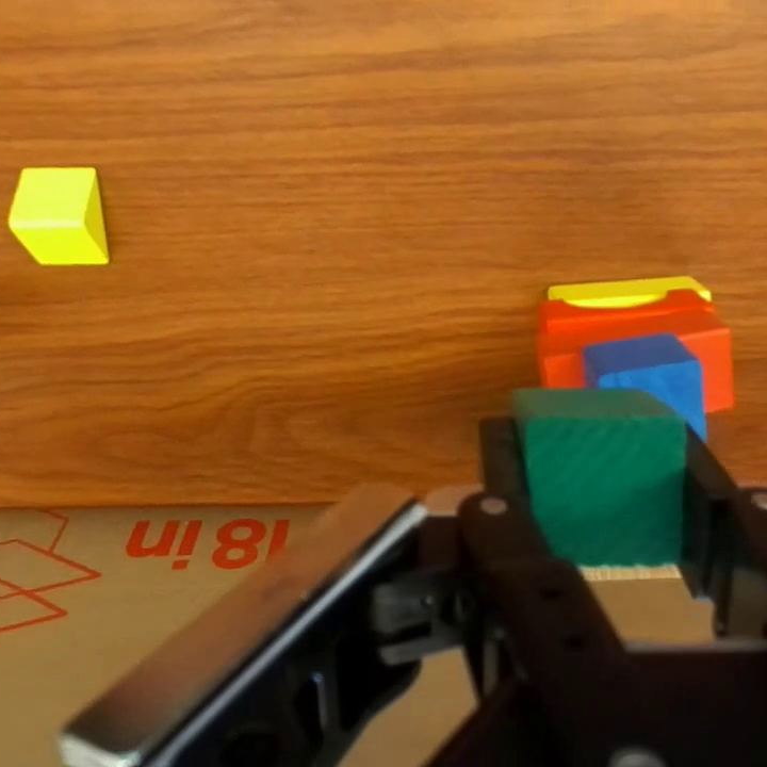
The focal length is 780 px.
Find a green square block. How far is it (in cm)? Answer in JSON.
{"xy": [605, 443], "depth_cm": 15.5}
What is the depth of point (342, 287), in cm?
34.6
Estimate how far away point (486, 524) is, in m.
0.12
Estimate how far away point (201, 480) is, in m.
0.38
